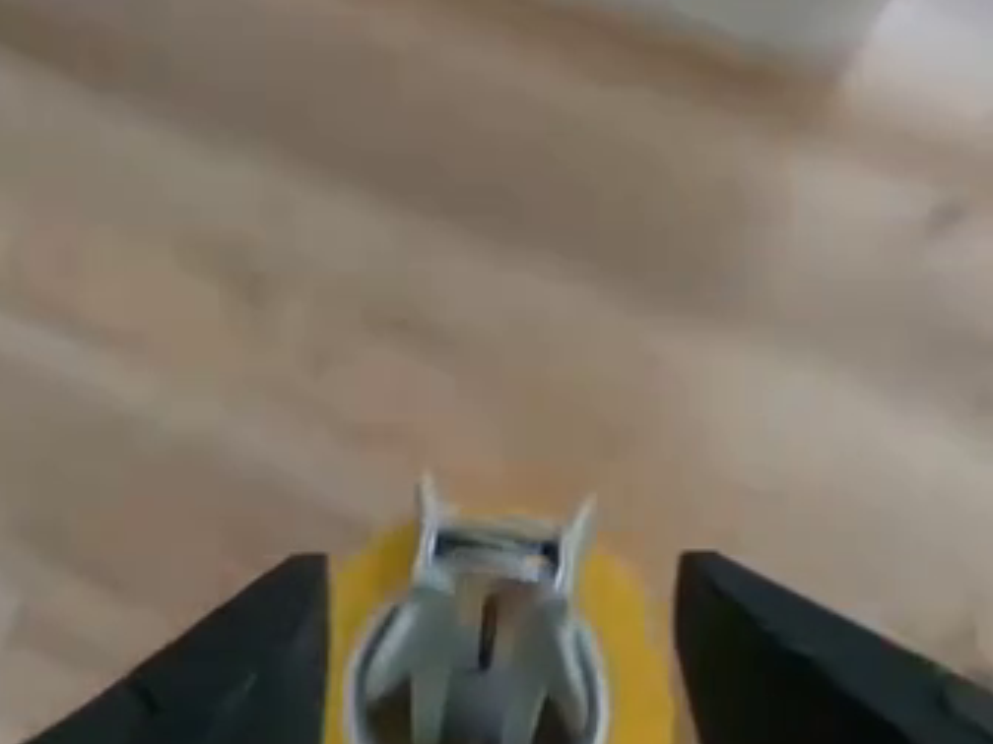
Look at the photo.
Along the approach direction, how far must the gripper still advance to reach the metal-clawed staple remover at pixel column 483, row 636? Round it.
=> about 3 centimetres
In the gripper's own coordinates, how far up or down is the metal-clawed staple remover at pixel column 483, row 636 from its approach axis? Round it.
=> down by 3 centimetres
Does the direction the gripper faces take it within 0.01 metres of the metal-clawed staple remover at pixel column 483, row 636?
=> no
